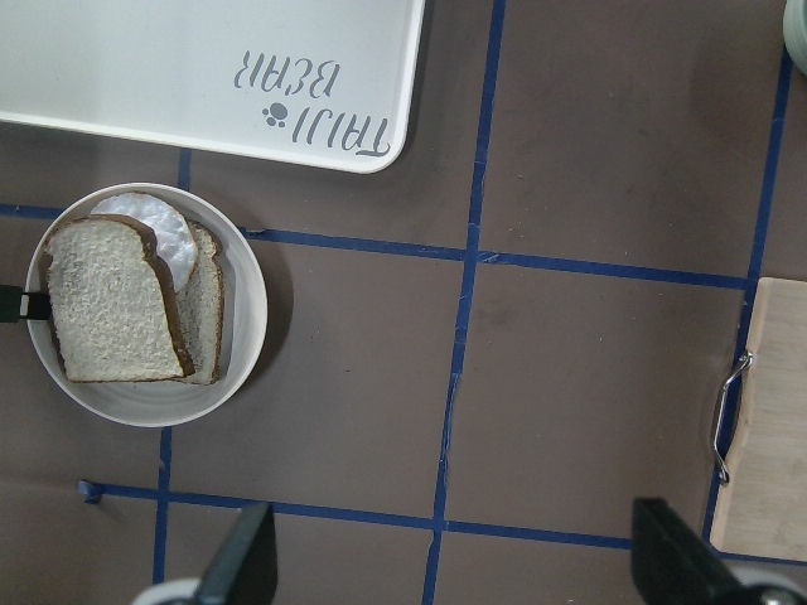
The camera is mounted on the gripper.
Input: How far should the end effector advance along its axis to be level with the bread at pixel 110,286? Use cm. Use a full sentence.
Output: Only counting the approach direction, the bread at pixel 110,286 is forward of the fingertip plane by 30.2 cm.
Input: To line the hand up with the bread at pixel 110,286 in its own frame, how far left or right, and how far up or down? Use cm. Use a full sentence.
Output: The in-plane displacement from the gripper axis to the bread at pixel 110,286 amounts to 24.3 cm to the left and 3.7 cm up.
